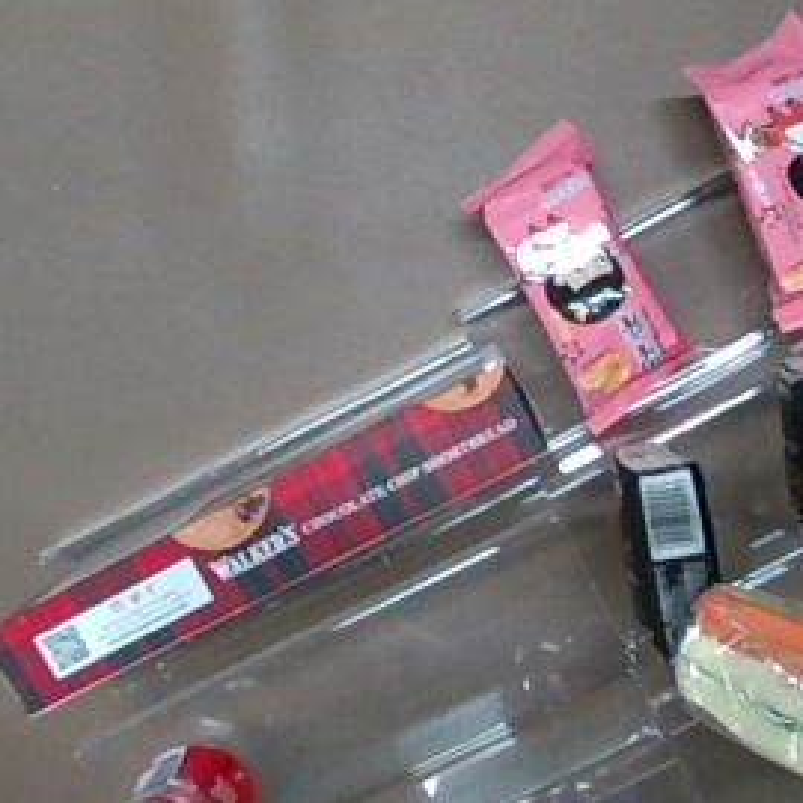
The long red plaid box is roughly 4.1 cm across.
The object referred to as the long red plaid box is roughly 23.6 cm long.
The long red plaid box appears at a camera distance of 45.0 cm.
